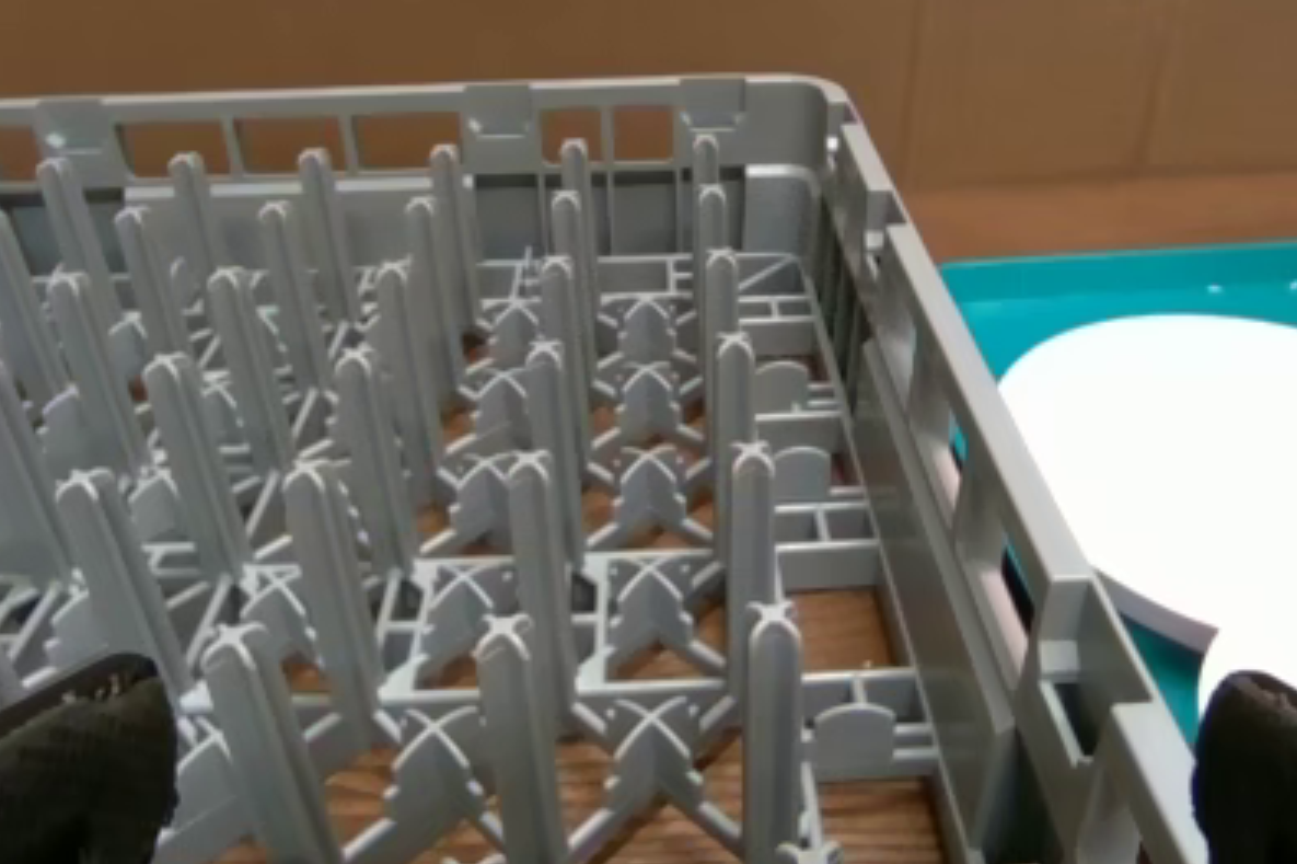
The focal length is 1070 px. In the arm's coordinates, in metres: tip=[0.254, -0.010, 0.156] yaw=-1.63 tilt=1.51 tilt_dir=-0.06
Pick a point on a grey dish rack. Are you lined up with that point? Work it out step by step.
Grey dish rack: at (632, 297)
Where the gripper would land if it went straight down: below the image
Gap right in the image ~ -0.025 m
Gap up in the image ~ 0.344 m
Image right, in the arm's axes = (cos(yaw), sin(yaw)) = (cos(-1.63), sin(-1.63)) = (-0.059, -0.998)
Image up, in the arm's axes = (-sin(yaw), cos(yaw)) = (0.998, -0.059)
Move = gap right * image right + gap up * image up = -0.025 * (-0.059, -0.998) + 0.344 * (0.998, -0.059) = (0.345, 0.005) m
New position = tip + move = (0.254, -0.010) + (0.345, 0.005) = (0.599, -0.005) m
Length of the move = sqrt(0.345**2 + 0.005**2) = 0.345 m
Lined up (within 0.02 m)? 0.345 >= 0.02, so no
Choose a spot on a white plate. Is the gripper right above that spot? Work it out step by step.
White plate: at (1272, 468)
Where the gripper would land if it went straight down: below the image
Gap right in the image ~ 0.210 m
Gap up in the image ~ 0.243 m
Image right, in the arm's axes = (cos(yaw), sin(yaw)) = (cos(-1.63), sin(-1.63)) = (-0.059, -0.998)
Image up, in the arm's axes = (-sin(yaw), cos(yaw)) = (0.998, -0.059)
Move = gap right * image right + gap up * image up = 0.210 * (-0.059, -0.998) + 0.243 * (0.998, -0.059) = (0.230, -0.224) m
New position = tip + move = (0.254, -0.010) + (0.230, -0.224) = (0.484, -0.234) m
Length of the move = sqrt(0.230**2 + (-0.224)**2) = 0.321 m
Lined up (within 0.02 m)? 0.321 >= 0.02, so no
